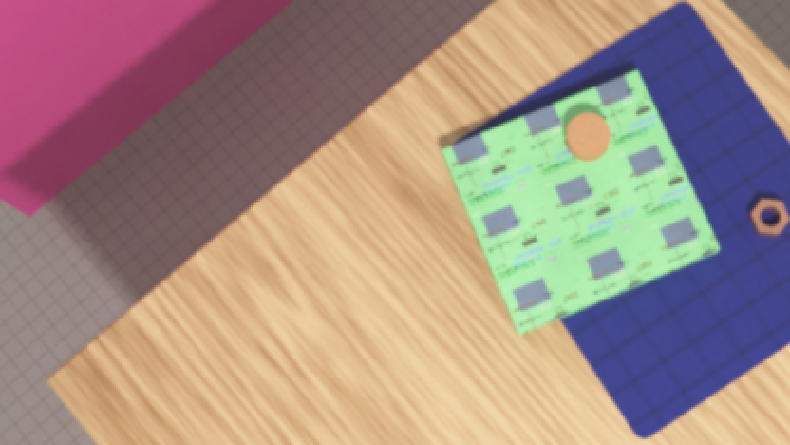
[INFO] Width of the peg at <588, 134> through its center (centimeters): 3.4
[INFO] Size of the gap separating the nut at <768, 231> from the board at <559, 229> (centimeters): 3.4
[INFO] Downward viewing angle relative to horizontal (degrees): 78
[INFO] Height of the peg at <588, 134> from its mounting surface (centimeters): 1.8
